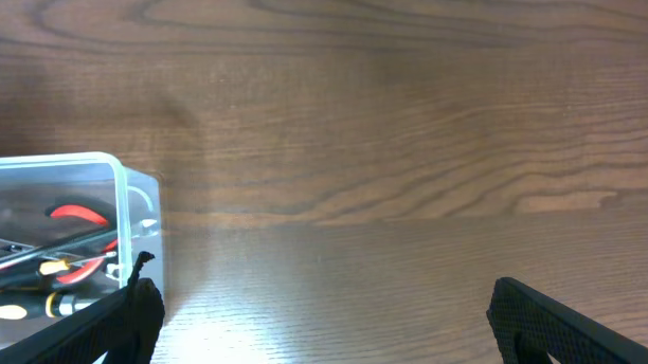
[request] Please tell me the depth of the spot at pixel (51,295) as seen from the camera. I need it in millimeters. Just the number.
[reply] 332
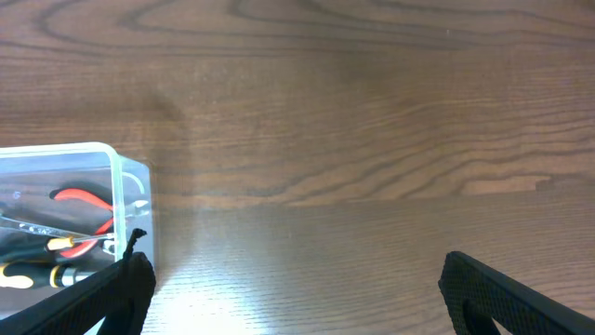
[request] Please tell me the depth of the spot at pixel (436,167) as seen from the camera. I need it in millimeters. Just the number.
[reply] 384
